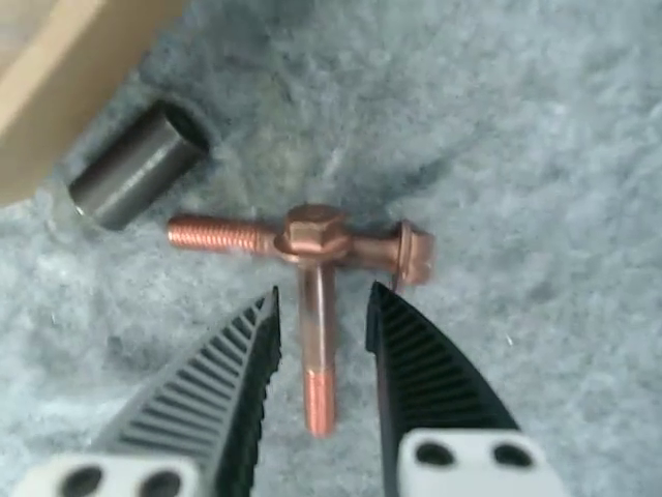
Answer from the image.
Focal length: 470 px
- Distance of the surface at (365, 374) from the lens (centimetres)?
- 14.5 cm
- If I drew a straight line from the box wall near (63, 74) to the surface at (329, 77), how long would it be (centimetres)?
- 6.4 cm
- Taking depth into account, what's the distance between the surface at (254, 227) and the loose sleeve near (136, 176) (centimetres)?
- 3.3 cm
- The loose sleeve near (136, 176) is how far from the camera (centimetres)?
- 11.9 cm
- From where the camera stands, is the surface at (254, 227) or the box wall near (63, 74) closer?
- the box wall near (63, 74)
- What's the z-distance of the surface at (329, 77) from the camera (centimetres)?
- 12.6 cm
- distance from camera to the surface at (500, 203) (centimetres)?
- 13.2 cm
